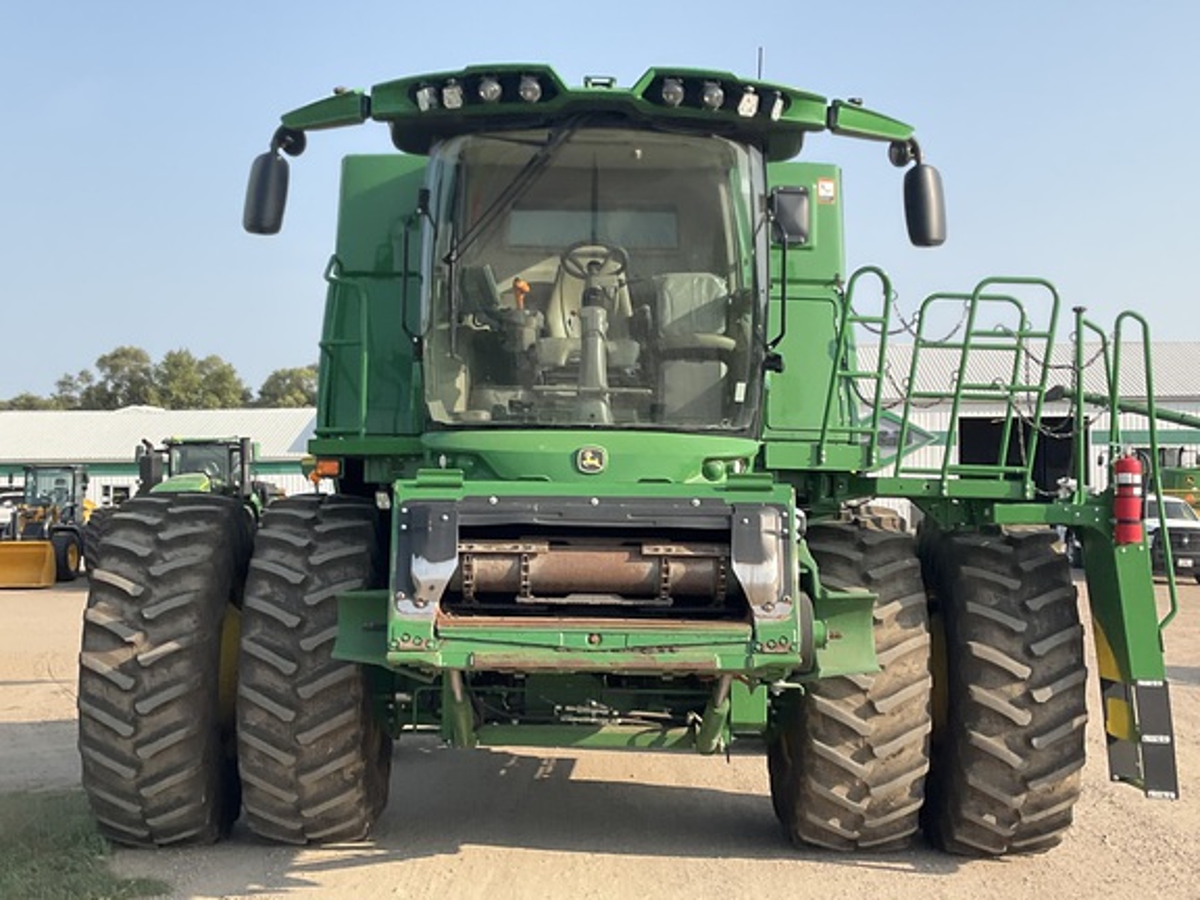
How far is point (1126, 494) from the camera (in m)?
6.12
